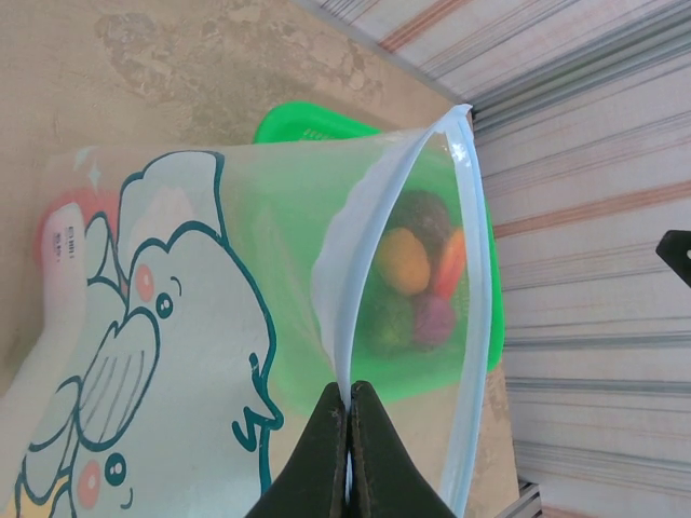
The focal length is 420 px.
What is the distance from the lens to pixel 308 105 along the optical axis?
1.207 feet

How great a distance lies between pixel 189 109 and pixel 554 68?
0.67m

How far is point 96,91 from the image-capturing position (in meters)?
0.34

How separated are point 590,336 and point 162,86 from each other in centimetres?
73.9

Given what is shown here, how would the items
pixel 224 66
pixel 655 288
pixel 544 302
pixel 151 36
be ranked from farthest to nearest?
pixel 544 302
pixel 655 288
pixel 224 66
pixel 151 36

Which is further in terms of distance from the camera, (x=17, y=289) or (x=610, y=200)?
(x=610, y=200)

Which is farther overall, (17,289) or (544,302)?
(544,302)

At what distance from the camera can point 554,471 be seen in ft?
2.42

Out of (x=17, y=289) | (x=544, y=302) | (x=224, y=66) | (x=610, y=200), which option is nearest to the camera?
(x=17, y=289)

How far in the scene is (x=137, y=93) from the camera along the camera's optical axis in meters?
0.36

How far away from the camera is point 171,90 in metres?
0.38

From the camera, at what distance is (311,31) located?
535 mm

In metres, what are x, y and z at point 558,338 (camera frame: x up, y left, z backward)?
(-0.147, -0.391, -0.751)

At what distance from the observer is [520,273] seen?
80.8 centimetres

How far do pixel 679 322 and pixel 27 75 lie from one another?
2.778 ft

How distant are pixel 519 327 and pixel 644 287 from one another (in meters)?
0.21

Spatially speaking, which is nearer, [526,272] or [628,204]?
[628,204]

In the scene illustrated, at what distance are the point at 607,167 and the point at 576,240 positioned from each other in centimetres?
13.2

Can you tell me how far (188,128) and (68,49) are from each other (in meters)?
0.10

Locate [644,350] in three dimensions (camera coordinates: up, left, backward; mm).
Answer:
(-149, -482, -662)

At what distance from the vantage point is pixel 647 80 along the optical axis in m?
0.68

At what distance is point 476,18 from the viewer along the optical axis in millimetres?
635

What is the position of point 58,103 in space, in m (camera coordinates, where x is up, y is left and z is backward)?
(0.116, 0.214, -0.316)
